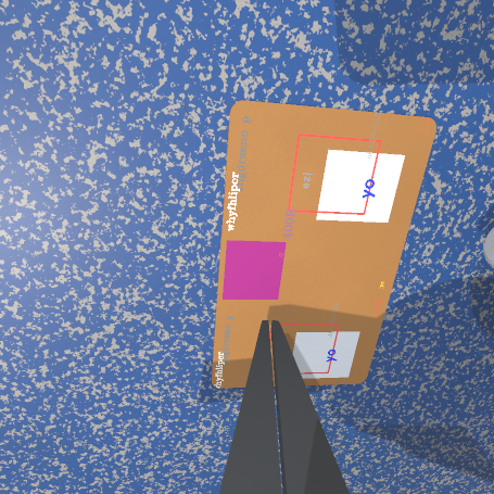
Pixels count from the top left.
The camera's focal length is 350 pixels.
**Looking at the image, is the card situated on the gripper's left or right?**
right

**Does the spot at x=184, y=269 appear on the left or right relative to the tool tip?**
left

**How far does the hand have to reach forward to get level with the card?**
1.6 cm

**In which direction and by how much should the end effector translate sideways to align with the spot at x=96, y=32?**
left by 4.0 cm

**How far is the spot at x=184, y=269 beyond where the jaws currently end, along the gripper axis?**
0.8 cm

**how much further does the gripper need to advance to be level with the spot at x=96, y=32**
2.7 cm

